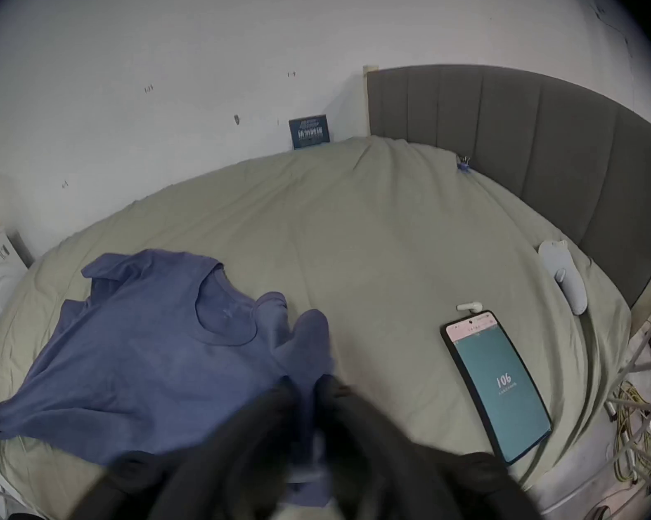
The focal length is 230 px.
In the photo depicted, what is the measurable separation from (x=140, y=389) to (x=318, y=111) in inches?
45.90

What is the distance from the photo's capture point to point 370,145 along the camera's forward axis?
760 mm

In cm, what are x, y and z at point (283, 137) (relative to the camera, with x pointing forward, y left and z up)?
(99.5, 18.4, 57.5)

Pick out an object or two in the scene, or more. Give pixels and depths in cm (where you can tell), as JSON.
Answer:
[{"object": "grey headboard", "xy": [532, 167]}, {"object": "round neckline", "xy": [225, 317], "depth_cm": 25.6}, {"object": "small white earbud", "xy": [470, 306], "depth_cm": 24.7}, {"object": "phone", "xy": [495, 384], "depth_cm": 17.1}]

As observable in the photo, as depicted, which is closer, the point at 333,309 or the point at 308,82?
the point at 333,309

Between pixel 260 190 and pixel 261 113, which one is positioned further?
pixel 261 113

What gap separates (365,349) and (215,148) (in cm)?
105.9

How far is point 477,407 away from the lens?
0.161 metres

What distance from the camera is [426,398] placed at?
0.179 meters

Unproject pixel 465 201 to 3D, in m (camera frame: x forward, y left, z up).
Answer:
(0.410, -0.281, 0.121)

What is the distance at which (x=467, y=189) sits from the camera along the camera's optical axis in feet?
1.437

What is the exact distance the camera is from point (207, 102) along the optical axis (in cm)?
78.4

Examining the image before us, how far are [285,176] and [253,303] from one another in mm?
453

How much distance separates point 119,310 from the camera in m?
0.263

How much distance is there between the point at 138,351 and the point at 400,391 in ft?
1.021

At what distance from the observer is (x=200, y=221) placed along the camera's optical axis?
1.559 ft

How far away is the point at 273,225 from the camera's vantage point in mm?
414

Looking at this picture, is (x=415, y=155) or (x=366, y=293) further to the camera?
(x=415, y=155)
